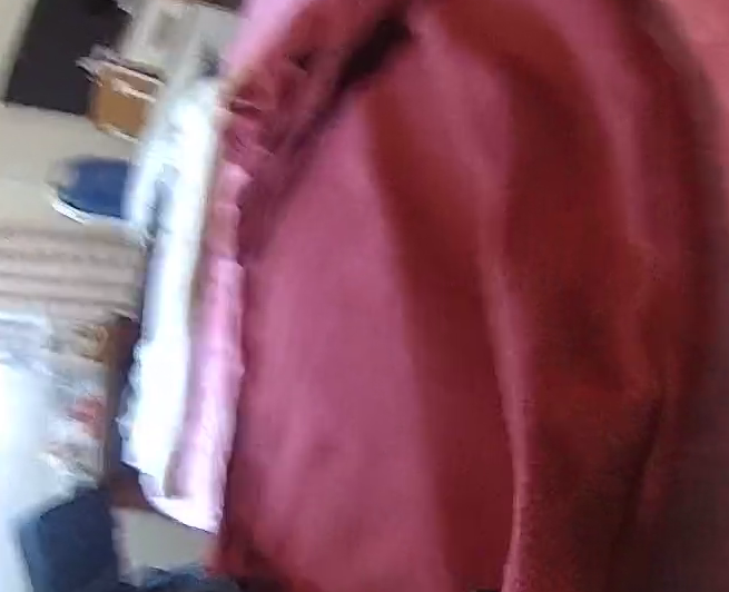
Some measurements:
How far does the camera sit from the spot at pixel (29,548)? Use meters.
0.4 m
Determine whether the spot at pixel (95,397) is located at a distance greater than 1 m from the camera. Return a boolean.
true
distance from camera to the spot at pixel (49,288)? Use meters.
2.0 m
From the camera's point of view, is the spot at pixel (633,388) or the spot at pixel (571,129) farther away?
the spot at pixel (571,129)
What's the camera depth reading for the spot at pixel (43,308)? Use meters.
2.0 m
Calculate the distance from the spot at pixel (29,548) to the spot at pixel (32,69). Use meters.
2.4 m
